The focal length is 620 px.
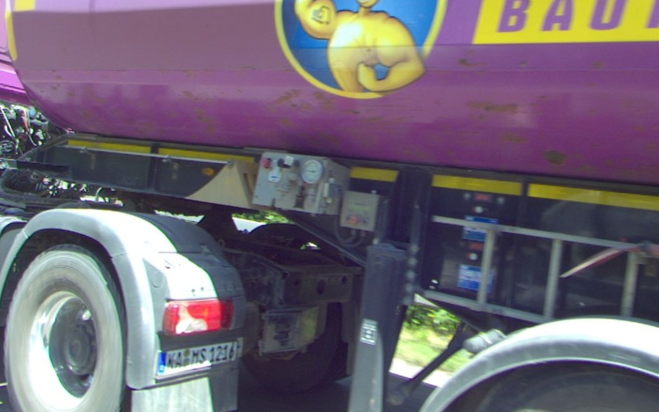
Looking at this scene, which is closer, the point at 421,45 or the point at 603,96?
the point at 603,96

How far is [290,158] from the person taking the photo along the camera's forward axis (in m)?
3.22

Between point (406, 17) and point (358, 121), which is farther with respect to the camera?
point (358, 121)

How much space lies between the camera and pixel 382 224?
2695mm

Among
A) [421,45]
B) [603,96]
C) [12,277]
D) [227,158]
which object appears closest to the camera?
[603,96]

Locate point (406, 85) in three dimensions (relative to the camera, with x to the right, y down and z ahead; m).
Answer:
(0.31, -0.46, 2.41)

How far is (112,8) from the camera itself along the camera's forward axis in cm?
327

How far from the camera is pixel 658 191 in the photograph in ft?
7.10

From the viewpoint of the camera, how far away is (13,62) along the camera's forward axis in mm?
4827

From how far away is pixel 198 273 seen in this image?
9.04 feet

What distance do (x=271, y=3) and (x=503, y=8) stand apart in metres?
1.05

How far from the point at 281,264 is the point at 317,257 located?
1584 millimetres

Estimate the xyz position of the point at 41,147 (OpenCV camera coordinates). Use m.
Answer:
(-2.29, -0.45, 5.11)

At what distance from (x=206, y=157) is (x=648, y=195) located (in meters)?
2.34

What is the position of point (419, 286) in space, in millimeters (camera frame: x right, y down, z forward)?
(517, 442, 3483)

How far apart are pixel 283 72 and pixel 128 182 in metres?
1.37

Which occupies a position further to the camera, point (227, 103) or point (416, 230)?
point (227, 103)

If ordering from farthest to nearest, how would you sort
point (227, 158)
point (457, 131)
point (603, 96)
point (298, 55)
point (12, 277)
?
1. point (12, 277)
2. point (227, 158)
3. point (298, 55)
4. point (457, 131)
5. point (603, 96)

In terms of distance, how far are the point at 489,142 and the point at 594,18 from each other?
641mm

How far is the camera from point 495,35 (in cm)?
213

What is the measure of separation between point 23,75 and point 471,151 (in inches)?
151

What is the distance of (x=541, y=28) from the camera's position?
2.04 meters

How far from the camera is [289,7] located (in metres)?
2.63
